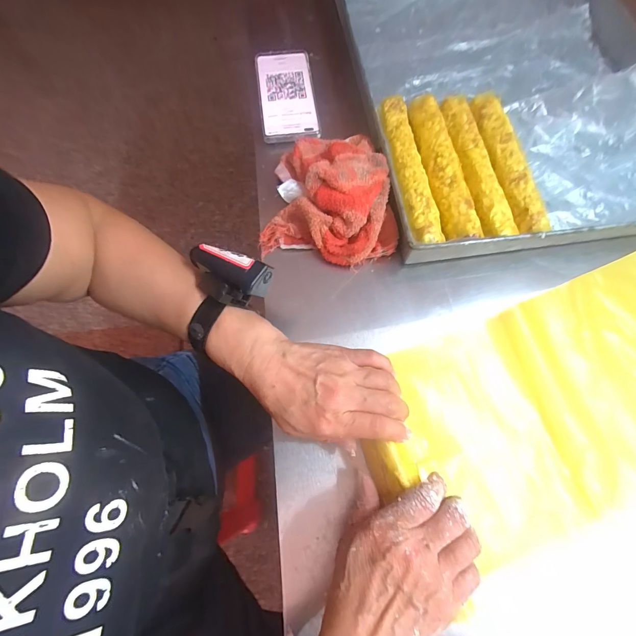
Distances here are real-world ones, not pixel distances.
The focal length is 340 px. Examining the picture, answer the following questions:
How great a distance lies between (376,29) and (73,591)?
2.294 feet

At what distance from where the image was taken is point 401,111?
429mm

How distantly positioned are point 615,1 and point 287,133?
0.515 m

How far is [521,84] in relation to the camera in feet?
1.583

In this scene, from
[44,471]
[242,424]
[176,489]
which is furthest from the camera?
[242,424]

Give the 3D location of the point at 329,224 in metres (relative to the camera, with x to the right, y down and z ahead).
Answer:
(0.013, -0.103, 0.375)

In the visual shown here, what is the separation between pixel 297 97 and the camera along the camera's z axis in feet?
1.512

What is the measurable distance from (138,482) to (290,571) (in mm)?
177

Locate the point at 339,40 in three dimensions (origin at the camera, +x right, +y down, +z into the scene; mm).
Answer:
(31, -406, 496)

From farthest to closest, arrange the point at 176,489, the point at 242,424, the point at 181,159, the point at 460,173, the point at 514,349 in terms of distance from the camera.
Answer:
the point at 181,159 > the point at 242,424 > the point at 460,173 > the point at 514,349 > the point at 176,489

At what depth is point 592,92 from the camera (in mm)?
428

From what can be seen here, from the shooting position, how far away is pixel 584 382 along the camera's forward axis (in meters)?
0.346

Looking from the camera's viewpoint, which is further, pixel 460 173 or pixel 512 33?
pixel 512 33

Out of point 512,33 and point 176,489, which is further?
point 512,33

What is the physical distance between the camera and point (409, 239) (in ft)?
1.158

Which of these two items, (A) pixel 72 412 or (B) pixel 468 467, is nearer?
(A) pixel 72 412

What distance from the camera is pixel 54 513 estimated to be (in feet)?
0.558

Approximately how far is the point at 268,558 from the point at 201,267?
38.04 inches

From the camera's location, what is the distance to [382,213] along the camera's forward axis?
1.218 feet

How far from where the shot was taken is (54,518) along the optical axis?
17.0 cm

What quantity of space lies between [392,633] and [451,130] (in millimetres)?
509

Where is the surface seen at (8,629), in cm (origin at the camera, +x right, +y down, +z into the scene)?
(-14.0, 14.1, 15.3)

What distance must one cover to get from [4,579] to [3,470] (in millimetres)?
49
